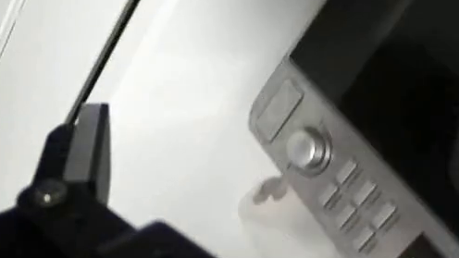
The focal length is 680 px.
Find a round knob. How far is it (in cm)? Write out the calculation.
Pixel: (305, 142)
Endpoints: (308, 128), (308, 173)
Size in the image = 173 - 128 = 45 px
Physical size ~ 3.6 cm
Depth = focal length * physical size / size in the image = 680 * 3.6 / 45 = 54.4 cm
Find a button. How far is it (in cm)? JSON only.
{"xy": [388, 207], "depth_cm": 48.3}
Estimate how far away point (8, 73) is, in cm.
74.1
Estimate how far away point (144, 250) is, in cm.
9.4
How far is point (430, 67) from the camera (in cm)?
47.9
